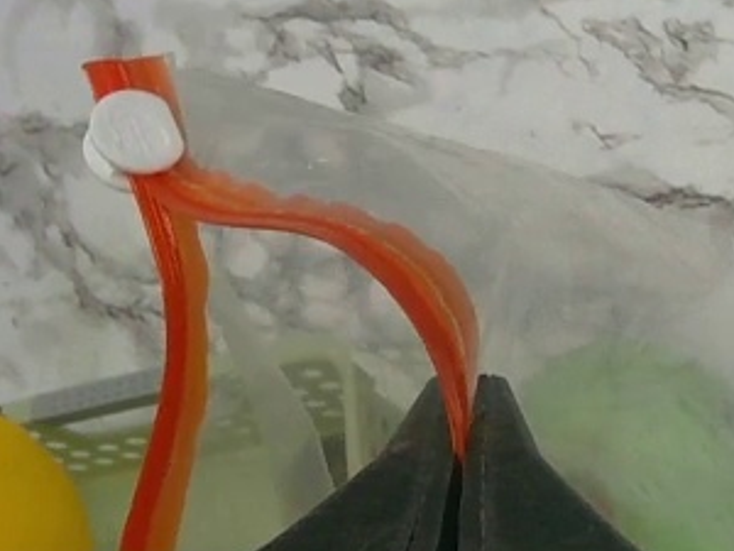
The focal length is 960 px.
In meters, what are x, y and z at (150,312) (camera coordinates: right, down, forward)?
(-0.110, 0.019, 0.519)

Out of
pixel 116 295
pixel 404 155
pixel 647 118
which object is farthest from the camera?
pixel 116 295

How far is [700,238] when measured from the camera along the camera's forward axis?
0.406m

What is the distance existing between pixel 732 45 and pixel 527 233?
13.2 centimetres

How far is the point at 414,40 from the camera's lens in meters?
0.512

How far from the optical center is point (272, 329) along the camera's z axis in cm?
48.3

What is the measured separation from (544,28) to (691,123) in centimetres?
9.7

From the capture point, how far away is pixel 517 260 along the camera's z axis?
1.439ft

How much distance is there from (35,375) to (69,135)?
0.481 feet

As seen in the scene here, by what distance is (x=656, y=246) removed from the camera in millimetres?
414

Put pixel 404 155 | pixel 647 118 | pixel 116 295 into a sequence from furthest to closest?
pixel 116 295, pixel 404 155, pixel 647 118

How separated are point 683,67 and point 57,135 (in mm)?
366

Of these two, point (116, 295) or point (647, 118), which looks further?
point (116, 295)

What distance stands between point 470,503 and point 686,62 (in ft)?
1.292

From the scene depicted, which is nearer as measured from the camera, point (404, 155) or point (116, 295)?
point (404, 155)

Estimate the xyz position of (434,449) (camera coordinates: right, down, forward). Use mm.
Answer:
(8, 20, 111)

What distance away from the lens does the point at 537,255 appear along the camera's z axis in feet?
1.429

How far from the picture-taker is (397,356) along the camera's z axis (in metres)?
0.449

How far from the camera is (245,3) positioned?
573 mm

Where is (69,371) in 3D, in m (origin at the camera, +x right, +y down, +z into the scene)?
(-0.153, 0.050, 0.528)

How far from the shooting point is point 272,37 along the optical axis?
0.554 m

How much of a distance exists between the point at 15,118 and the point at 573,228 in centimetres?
36.3
